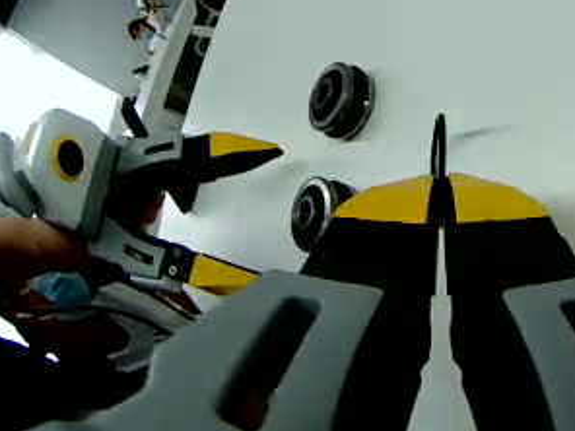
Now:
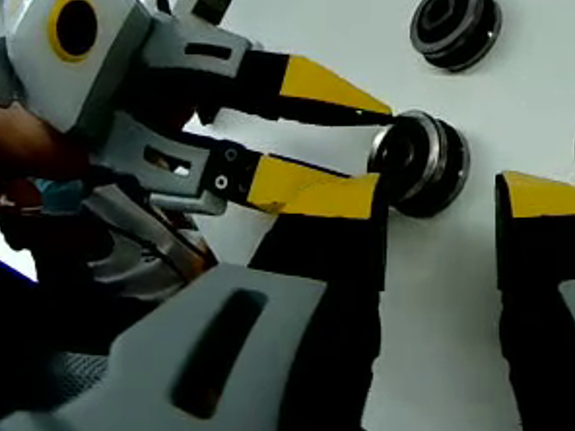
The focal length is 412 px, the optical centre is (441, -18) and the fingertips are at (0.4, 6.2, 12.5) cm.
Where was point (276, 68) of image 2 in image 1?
[204, 145]
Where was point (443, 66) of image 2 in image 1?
[335, 137]
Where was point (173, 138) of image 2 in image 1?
[142, 239]
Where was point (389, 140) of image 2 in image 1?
[299, 202]
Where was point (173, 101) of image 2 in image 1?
[142, 192]
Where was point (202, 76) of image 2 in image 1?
[160, 164]
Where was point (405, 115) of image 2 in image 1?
[308, 184]
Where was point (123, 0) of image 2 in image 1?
[96, 137]
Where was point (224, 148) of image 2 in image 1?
[173, 248]
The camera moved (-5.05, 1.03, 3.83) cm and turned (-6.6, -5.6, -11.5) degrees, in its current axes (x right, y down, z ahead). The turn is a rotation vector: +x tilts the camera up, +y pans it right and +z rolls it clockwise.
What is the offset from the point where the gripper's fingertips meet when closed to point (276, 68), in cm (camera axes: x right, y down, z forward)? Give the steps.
Match in image 1: (204, 145)
Lens distortion: too large to triangulate
Estimated depth ≈ 15.9 cm
Right of the camera ≈ -6.8 cm
Down from the camera ≈ 3.6 cm
From the fingertips = (right, down, depth) - fingertips = (-6.8, 3.6, 15.9) - (0.4, 6.2, 12.5) = (-7.2, -2.6, 3.4) cm
If I closed now, would that point be between the fingertips? no
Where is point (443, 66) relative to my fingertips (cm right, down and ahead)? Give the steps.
Match in image 1: (335, 137)
Lens distortion: too large to triangulate
Estimated depth ≈ 18.6 cm
Right of the camera = (x - centre x) × depth / focal length = (443 - 441) × 18.6 / 412 = 0.1 cm
Down from the camera = (y - centre y) × depth / focal length = (66 - (-18)) × 18.6 / 412 = 3.8 cm
From the fingertips = (right, down, depth) - fingertips = (0.1, 3.8, 18.6) - (0.4, 6.2, 12.5) = (-0.3, -2.4, 6.1) cm
If I closed now, would that point be between the fingertips? no
